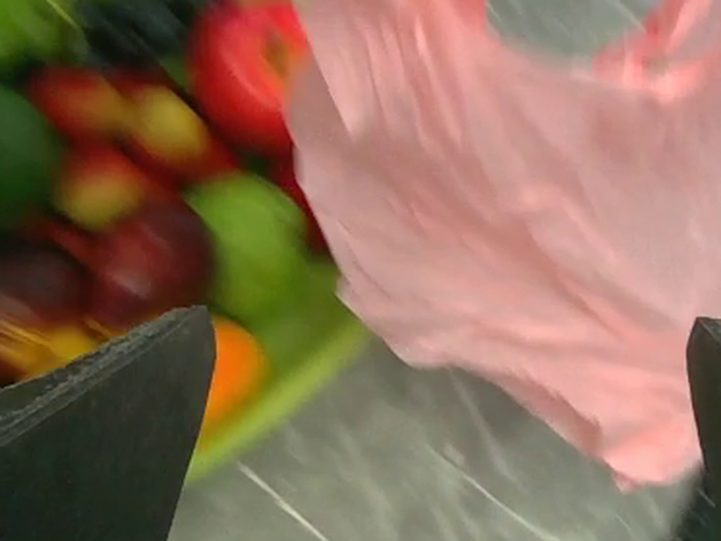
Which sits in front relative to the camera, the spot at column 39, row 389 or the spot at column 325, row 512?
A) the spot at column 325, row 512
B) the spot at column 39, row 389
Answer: B) the spot at column 39, row 389
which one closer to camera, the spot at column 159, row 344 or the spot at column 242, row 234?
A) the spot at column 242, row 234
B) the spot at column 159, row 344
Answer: B) the spot at column 159, row 344
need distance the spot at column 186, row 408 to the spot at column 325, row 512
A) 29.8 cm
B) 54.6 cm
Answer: A) 29.8 cm
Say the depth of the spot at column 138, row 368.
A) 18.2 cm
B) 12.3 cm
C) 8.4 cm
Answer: B) 12.3 cm
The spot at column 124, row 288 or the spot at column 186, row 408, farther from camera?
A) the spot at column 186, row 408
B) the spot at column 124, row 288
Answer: B) the spot at column 124, row 288
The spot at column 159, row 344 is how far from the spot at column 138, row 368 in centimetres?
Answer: 0.9 cm
